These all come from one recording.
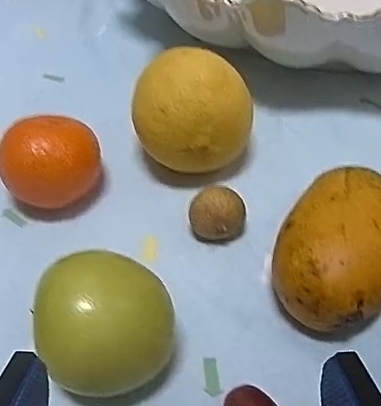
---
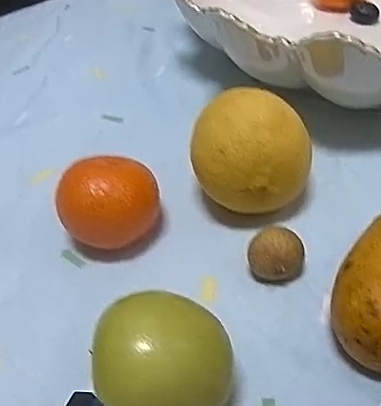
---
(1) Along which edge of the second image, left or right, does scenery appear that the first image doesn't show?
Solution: left
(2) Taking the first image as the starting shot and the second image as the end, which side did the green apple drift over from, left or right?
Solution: left
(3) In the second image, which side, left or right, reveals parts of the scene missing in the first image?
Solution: left
